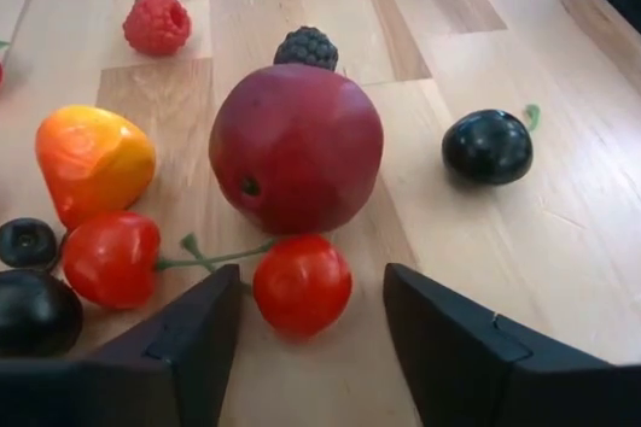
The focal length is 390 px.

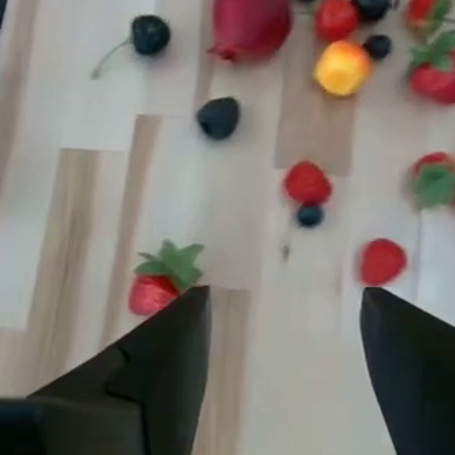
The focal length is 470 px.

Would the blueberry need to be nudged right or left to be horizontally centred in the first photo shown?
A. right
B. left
A. right
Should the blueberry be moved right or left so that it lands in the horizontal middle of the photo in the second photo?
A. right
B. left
B. left
